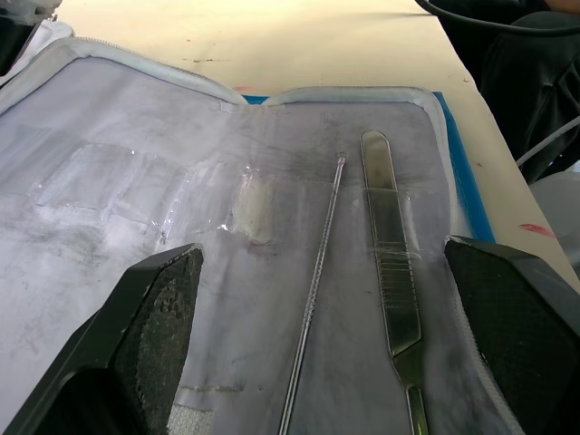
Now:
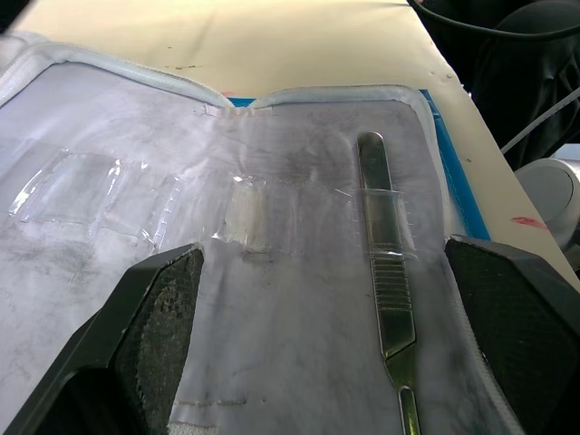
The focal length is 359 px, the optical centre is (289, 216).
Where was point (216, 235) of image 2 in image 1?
[222, 226]
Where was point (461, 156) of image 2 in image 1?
[472, 159]
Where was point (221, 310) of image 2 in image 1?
[223, 299]
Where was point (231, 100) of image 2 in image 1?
[245, 97]
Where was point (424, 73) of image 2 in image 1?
[441, 77]
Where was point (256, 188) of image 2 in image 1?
[264, 182]
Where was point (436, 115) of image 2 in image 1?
[448, 118]
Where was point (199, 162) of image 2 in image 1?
[211, 156]
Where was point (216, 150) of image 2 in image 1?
[227, 145]
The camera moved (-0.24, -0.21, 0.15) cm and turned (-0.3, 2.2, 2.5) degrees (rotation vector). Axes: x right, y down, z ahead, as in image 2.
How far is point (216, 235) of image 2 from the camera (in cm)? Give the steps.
Match in image 1: (222, 226)
Lens distortion: small
Corrected for the turn = (222, 226) rotated by (0.3, -2.2, -2.5) degrees = (208, 227)
Parallax in x = 208 − 216 = -8 px, too small to triangulate
Depth by eye ≈ 11.1 cm
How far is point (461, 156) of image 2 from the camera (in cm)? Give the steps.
Match in image 1: (472, 159)
Lens distortion: small
Corrected for the turn = (472, 159) rotated by (0.3, -2.2, -2.5) degrees = (452, 151)
Parallax in x = 452 − 461 = -9 px, too small to triangulate
Depth by eye ≈ 13.8 cm
